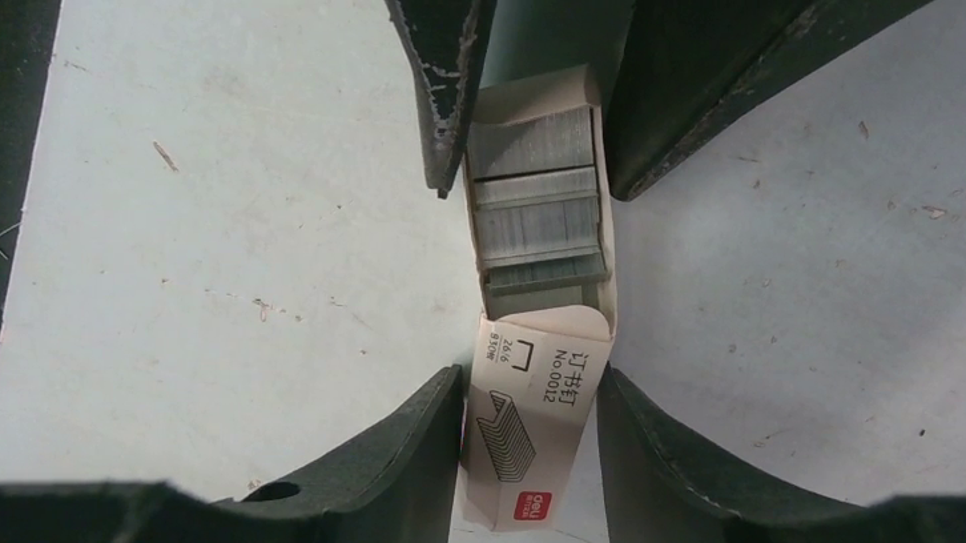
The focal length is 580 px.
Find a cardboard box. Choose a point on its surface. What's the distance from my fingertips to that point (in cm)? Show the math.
Where the fingertips would meet: at (526, 382), depth: about 14.9 cm
Cardboard box: at (546, 333), depth: about 12.2 cm
Forward = object depth - fingertip depth = 12.2 - 14.9 = -2.7 cm
Right of the fingertips: about 0.4 cm
Down from the fingertips: about -1.3 cm
Straight-line distance = sqrt(forward^2 + right^2 + down^2) = sqrt((-2.7)^2 + 0.4^2 + (-1.3)^2) = 3.0 cm
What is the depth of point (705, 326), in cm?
14.7
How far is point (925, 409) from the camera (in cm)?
16.0
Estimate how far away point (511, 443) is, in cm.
13.3
